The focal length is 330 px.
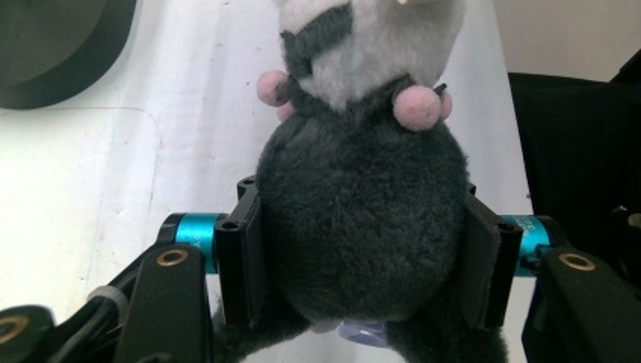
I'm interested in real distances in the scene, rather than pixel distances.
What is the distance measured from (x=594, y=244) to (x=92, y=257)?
0.488m

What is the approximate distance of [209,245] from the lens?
0.231 feet

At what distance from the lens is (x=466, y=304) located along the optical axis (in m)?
0.071

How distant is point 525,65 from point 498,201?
93.2cm

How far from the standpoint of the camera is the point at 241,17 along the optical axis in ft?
0.895

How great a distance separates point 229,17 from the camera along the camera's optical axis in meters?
0.273

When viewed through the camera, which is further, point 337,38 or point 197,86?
point 197,86

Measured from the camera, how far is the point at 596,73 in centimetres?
92.8

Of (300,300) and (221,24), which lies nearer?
(300,300)

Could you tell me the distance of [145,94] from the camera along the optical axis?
0.842 ft

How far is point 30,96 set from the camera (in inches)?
9.57

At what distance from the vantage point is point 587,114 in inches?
14.98

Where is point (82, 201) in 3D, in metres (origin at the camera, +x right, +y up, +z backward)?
(-0.172, -0.015, -0.235)

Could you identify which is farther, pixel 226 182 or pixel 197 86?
pixel 197 86

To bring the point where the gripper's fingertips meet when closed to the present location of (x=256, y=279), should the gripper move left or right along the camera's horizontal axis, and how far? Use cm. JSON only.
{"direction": "left", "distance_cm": 2.4}

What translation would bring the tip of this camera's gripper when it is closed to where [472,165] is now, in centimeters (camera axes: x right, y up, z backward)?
(9.8, 1.9, -11.8)

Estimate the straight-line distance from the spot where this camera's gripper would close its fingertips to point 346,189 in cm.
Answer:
4.9

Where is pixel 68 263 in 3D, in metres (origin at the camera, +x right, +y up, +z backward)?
(-0.173, -0.056, -0.223)

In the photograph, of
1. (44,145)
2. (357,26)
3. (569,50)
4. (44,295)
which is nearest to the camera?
(357,26)

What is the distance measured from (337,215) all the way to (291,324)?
0.113ft

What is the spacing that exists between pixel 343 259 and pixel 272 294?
2.3 centimetres

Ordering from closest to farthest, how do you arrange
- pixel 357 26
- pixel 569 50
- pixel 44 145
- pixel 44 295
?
pixel 357 26 < pixel 44 295 < pixel 44 145 < pixel 569 50

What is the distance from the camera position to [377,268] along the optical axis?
6.6 centimetres

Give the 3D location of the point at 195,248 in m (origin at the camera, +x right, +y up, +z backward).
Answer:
(-0.026, -0.014, -0.068)

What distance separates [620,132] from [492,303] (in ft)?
1.437

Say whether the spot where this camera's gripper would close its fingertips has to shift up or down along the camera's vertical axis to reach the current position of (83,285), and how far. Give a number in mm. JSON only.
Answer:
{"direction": "down", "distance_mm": 62}

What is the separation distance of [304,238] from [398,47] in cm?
4.4
